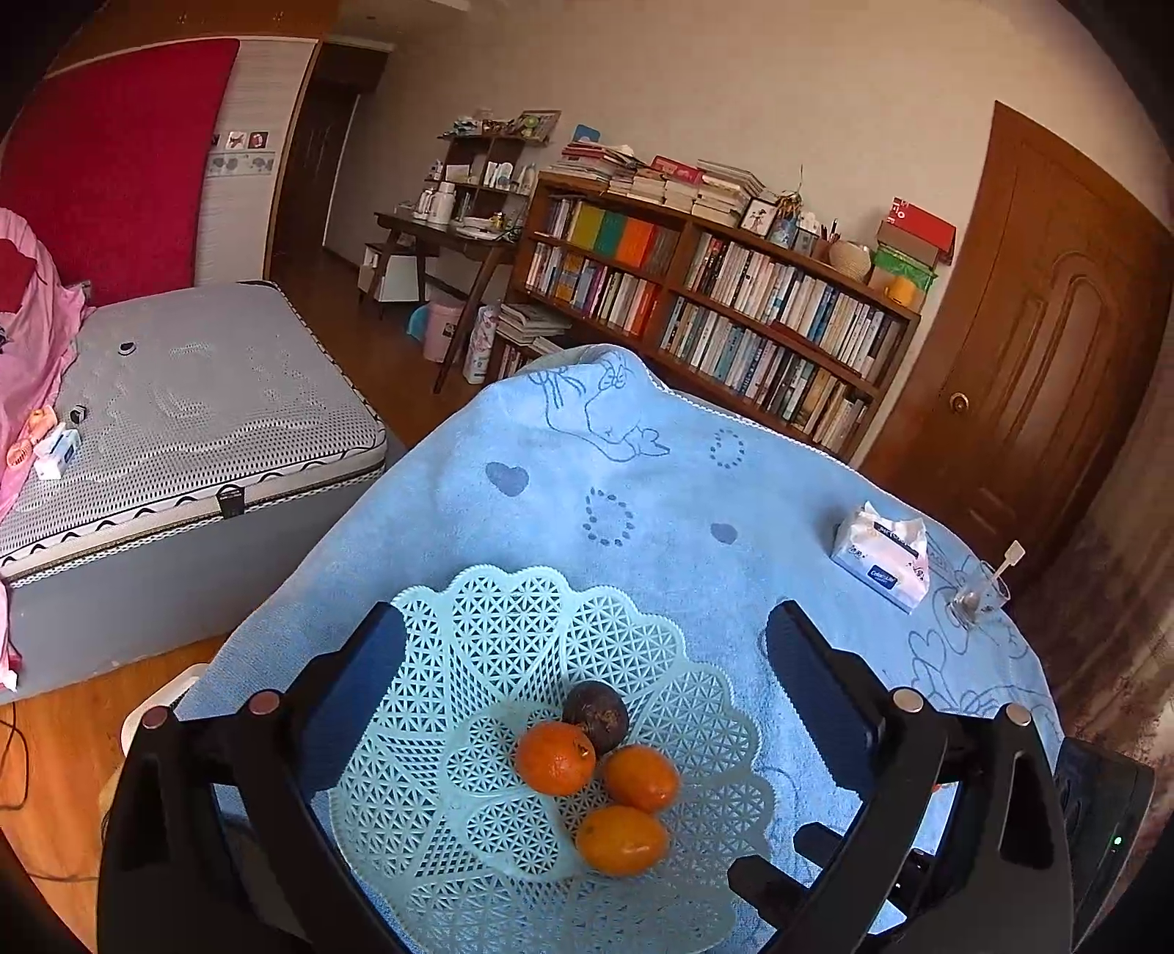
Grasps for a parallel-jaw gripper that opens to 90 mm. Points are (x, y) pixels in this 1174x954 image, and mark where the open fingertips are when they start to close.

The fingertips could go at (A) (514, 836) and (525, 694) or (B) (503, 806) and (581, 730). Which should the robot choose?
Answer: A

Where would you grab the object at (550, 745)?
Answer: [[544, 821], [554, 717]]

